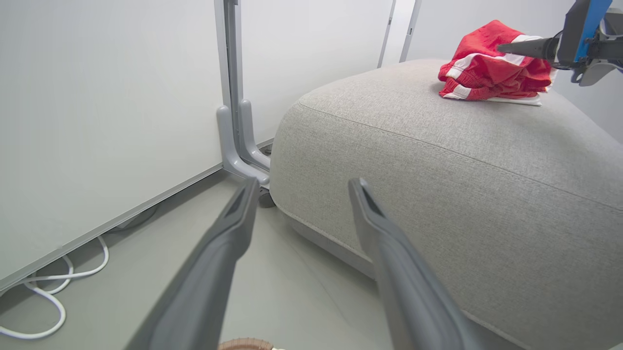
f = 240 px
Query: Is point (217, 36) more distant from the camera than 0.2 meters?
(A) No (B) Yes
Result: B
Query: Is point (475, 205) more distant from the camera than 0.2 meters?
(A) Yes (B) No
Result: A
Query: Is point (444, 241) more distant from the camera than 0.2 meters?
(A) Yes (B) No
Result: A
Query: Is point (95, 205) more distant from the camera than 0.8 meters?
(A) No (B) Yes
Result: A
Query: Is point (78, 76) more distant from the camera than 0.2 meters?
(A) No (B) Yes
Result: B
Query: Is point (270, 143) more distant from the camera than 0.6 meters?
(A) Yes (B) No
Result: A
